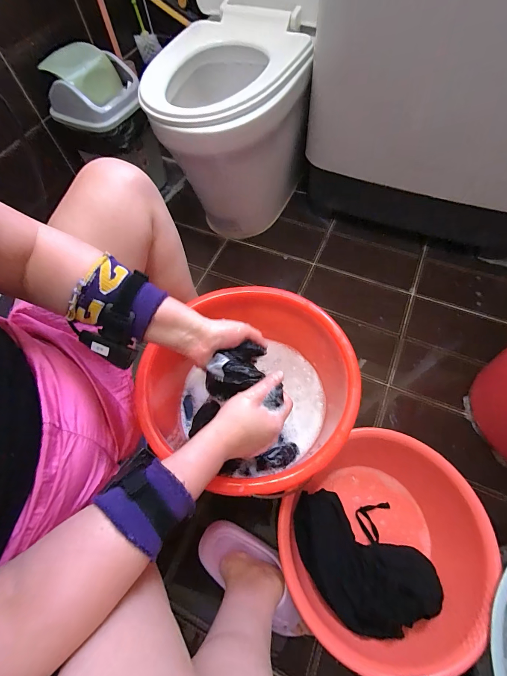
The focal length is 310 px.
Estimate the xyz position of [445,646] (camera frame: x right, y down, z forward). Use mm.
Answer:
(293, 471, 469)

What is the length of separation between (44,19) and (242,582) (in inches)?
63.55

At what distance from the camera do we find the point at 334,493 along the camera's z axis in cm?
64.7

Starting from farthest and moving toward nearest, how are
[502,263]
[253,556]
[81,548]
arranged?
[502,263] → [253,556] → [81,548]

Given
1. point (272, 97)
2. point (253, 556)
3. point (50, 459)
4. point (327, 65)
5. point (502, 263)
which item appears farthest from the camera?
point (502, 263)

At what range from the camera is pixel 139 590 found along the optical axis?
0.310 m

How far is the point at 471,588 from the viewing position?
0.501 meters

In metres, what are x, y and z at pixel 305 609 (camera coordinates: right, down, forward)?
(0.084, 0.438, 0.495)

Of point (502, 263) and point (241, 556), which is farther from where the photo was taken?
point (502, 263)

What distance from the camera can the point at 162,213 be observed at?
0.546 metres

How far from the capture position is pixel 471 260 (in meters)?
0.945

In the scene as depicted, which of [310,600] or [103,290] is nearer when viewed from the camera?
[103,290]

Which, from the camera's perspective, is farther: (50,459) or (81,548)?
(50,459)

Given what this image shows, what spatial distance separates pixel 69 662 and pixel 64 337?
357 millimetres

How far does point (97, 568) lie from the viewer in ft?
0.850

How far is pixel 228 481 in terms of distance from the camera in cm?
42.4

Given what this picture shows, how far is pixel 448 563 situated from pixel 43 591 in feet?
2.065

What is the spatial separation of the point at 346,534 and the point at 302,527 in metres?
0.085

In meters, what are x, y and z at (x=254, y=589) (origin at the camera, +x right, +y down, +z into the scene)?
(0.002, 0.390, 0.477)

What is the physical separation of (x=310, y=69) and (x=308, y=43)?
0.051 metres

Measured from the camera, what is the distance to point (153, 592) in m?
0.323

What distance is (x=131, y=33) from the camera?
3.678ft

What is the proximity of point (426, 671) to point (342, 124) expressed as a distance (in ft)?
3.736
